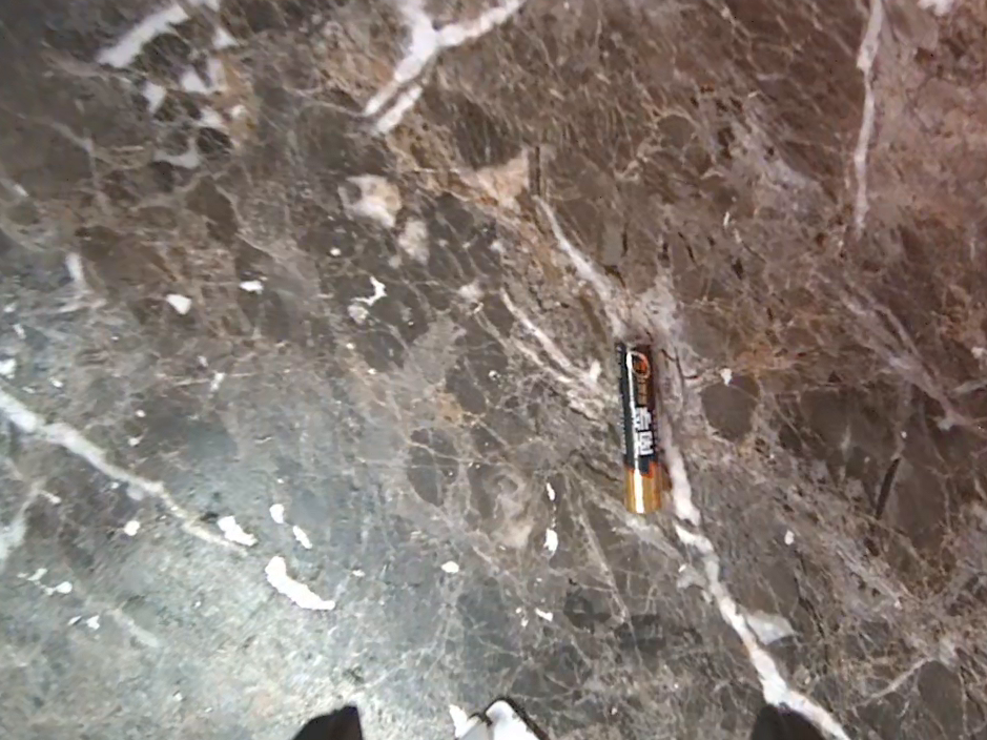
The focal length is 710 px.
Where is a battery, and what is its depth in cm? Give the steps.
Pixel: (633, 357)
Edge pixels: (635, 343), (645, 512)
Size in pixels = √((645 - 635)² + (512 - 343)²) = 169 px
True size ≈ 4.4 cm
Distance from the camera = focal length × true size / size in pixels = 710 × 4.4 / 169 = 18.5 cm
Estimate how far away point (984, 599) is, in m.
0.20
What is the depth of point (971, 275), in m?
0.20
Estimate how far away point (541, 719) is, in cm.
20.1
